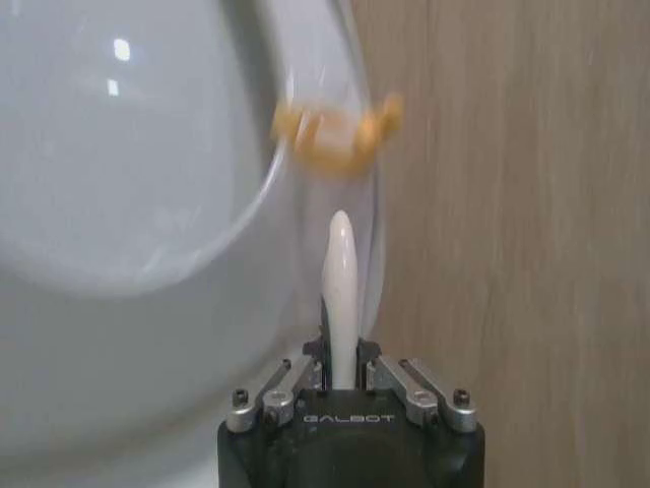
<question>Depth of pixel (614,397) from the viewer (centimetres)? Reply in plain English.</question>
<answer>The camera sees pixel (614,397) at a depth of 34.6 cm.</answer>
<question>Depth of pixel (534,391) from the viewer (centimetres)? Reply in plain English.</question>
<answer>In this image, the depth of pixel (534,391) is roughly 39.9 cm.</answer>
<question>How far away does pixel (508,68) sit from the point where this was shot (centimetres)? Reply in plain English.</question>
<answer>The estimated depth of pixel (508,68) from the camera is 43.5 cm.</answer>
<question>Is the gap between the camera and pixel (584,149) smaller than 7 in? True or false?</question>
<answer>False.</answer>
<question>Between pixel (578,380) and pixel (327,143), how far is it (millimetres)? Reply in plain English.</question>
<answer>The vector from pixel (327,143) to pixel (578,380) has a length of 361 mm.</answer>
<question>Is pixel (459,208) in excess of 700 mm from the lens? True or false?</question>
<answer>False.</answer>
